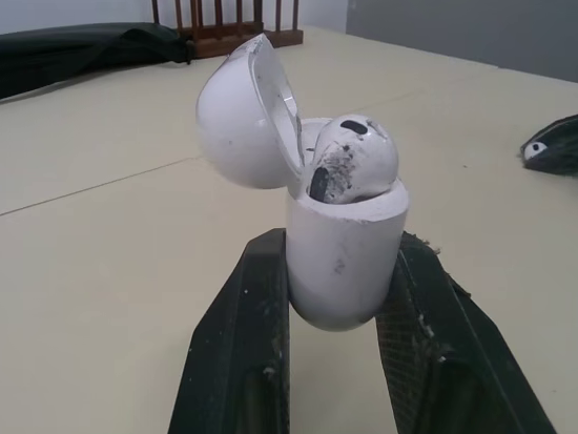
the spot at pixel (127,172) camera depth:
25.6 cm
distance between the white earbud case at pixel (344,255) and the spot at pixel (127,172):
22.0 cm
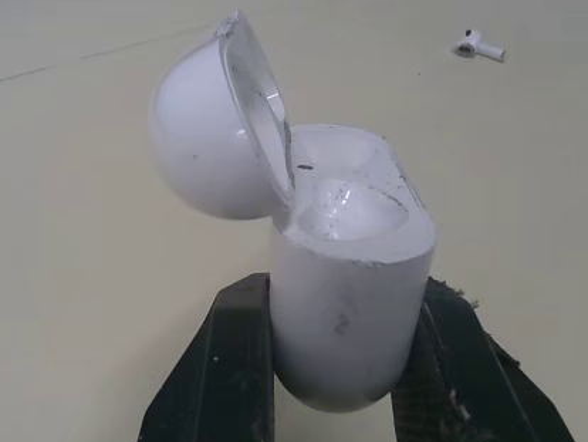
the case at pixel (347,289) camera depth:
6.6 cm
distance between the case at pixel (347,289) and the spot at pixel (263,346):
1.3 cm
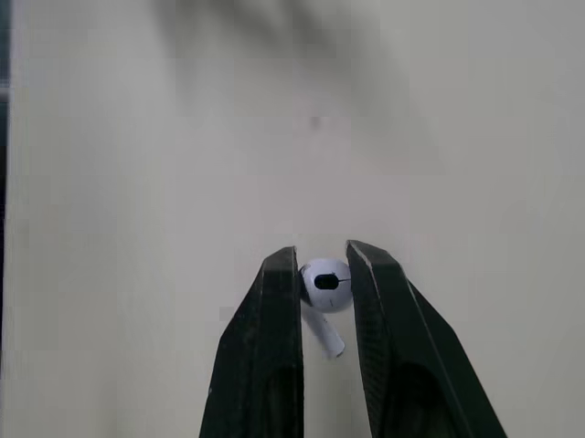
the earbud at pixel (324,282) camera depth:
9.3 cm
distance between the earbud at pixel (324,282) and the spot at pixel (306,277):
0.6 cm
